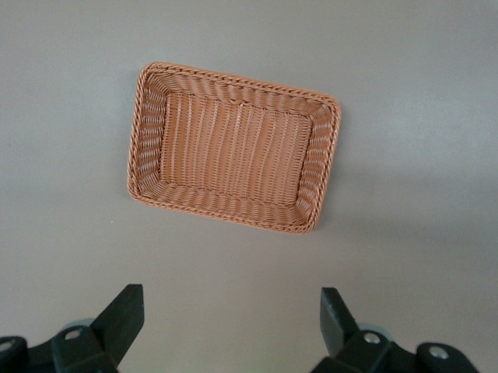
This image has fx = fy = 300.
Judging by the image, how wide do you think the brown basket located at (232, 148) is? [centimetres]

~24.0 cm.

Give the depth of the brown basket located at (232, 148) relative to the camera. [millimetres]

~570 mm.

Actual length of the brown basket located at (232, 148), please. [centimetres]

~34.3 cm.

